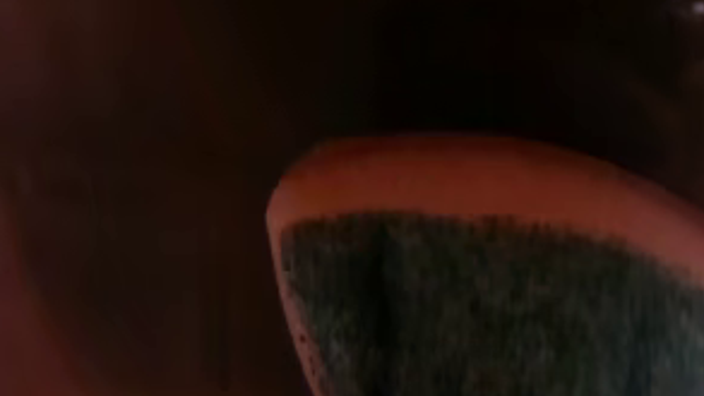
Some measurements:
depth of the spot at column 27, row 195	13.8 centimeters
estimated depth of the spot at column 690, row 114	10.7 centimeters
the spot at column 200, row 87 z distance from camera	12.3 centimeters
